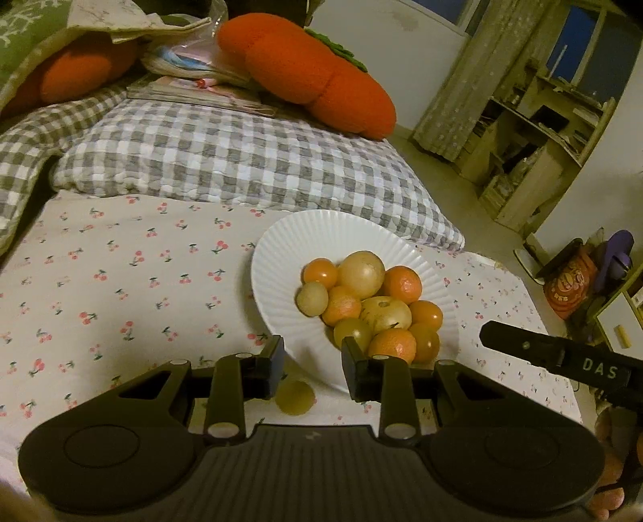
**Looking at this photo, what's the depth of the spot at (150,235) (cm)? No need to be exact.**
roughly 27 centimeters

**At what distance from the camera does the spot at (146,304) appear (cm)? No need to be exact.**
roughly 23 centimeters

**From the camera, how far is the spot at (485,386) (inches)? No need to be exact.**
roughly 3 inches

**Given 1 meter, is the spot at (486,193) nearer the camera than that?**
no

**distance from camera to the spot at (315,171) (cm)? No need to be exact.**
roughly 36 centimeters

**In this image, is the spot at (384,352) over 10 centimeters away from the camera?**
yes

